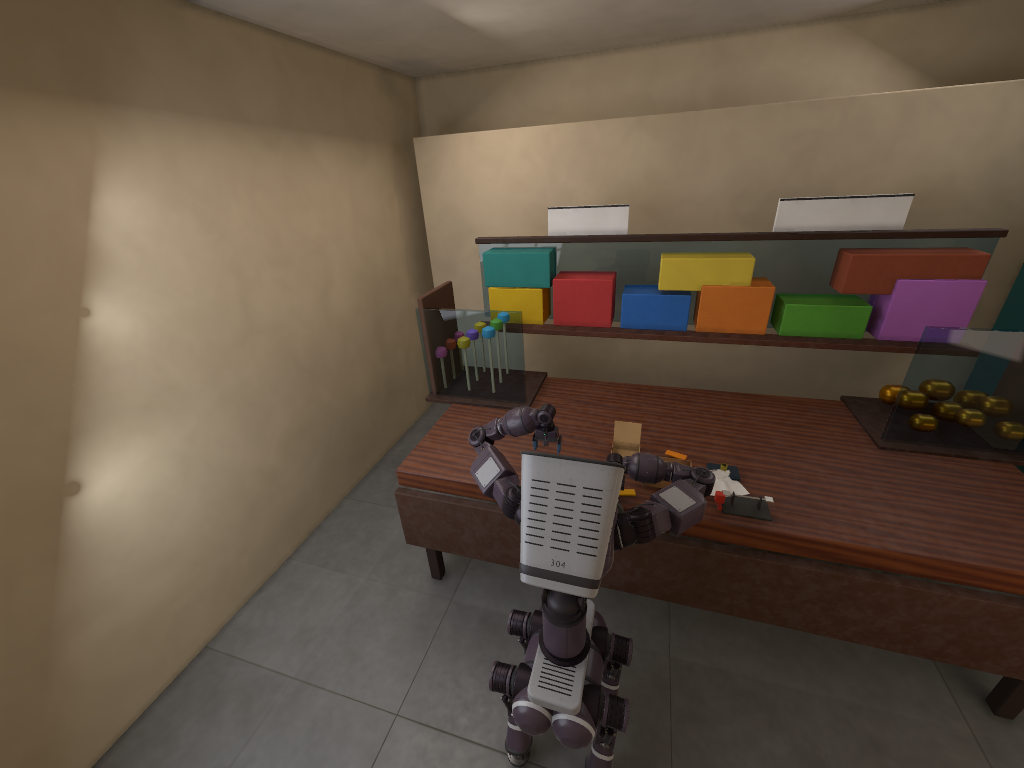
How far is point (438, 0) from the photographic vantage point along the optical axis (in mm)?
2129

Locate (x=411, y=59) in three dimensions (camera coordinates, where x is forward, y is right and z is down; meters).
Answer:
(3.170, -0.754, -2.435)

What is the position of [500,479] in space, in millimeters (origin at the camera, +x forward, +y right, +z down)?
(1710, -47, 387)

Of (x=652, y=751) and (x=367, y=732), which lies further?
(x=367, y=732)

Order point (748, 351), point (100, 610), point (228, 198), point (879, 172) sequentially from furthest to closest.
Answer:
point (748, 351) > point (879, 172) > point (228, 198) > point (100, 610)

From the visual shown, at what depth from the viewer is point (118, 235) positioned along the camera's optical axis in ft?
5.827

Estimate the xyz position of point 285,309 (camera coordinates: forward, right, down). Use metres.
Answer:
(2.627, -1.409, -0.463)

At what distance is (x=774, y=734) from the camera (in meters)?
1.809

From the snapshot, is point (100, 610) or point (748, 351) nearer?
point (100, 610)

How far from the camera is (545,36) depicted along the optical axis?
2.827 meters

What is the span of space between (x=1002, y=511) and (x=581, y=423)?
180.5 cm

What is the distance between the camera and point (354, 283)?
10.564ft

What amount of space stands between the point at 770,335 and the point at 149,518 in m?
3.473

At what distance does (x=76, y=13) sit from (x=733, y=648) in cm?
392.2

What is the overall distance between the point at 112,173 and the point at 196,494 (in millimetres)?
1508

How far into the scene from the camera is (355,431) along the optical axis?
338.2cm

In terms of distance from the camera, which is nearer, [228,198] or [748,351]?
[228,198]

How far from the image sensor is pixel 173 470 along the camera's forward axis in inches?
81.48

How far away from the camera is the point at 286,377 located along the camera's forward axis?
2.680m

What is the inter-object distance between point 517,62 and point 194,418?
3.515 metres

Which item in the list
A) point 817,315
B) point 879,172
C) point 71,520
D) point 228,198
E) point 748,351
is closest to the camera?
point 71,520

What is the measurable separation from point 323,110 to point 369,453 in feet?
8.278

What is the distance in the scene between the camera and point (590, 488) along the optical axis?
4.307 ft
